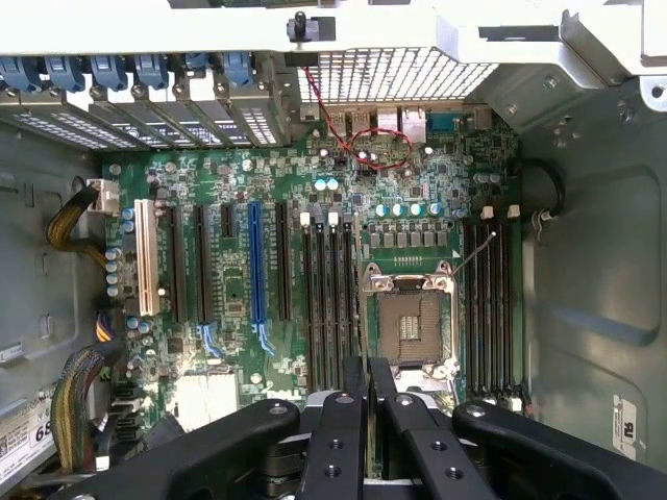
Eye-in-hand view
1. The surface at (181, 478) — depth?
7.8 cm
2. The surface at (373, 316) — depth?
32.3 cm
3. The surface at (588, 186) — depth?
24.4 cm
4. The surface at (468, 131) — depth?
32.0 cm
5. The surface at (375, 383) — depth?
12.7 cm
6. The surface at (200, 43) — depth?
16.4 cm
